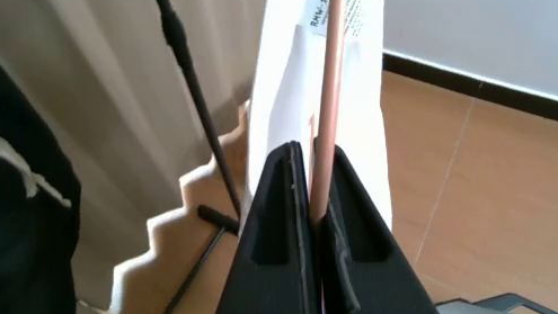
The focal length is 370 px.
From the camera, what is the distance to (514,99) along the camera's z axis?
136.2 cm

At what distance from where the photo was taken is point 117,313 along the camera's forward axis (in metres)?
1.10

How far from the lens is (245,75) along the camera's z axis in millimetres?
1354

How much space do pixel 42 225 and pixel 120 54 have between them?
1.706 ft

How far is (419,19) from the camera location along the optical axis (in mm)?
1332

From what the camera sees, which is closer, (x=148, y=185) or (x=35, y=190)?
(x=35, y=190)

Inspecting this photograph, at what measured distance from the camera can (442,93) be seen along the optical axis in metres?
1.49

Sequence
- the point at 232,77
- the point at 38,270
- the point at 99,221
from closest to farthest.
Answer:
1. the point at 38,270
2. the point at 99,221
3. the point at 232,77

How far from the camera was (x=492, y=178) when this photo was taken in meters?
1.25

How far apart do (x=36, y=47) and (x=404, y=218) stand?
1.10 meters

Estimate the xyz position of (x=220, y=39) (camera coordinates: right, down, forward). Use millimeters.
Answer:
(-181, -362, 1134)

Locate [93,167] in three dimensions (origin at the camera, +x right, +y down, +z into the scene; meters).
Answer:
(-0.457, 0.025, 0.889)

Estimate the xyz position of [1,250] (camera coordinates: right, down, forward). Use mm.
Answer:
(-260, 88, 334)

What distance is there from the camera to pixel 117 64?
0.83 meters

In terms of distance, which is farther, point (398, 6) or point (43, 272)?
point (398, 6)

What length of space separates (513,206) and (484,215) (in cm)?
10.2

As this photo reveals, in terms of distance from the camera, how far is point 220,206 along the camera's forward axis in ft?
4.19

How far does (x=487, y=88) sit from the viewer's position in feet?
4.54

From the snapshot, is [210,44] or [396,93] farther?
[396,93]

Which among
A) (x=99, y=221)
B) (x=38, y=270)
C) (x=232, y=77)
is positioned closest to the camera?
(x=38, y=270)

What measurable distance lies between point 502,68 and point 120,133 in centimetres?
128.5

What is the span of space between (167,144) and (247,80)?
1.429 feet

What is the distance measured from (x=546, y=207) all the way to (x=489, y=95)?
1.552ft
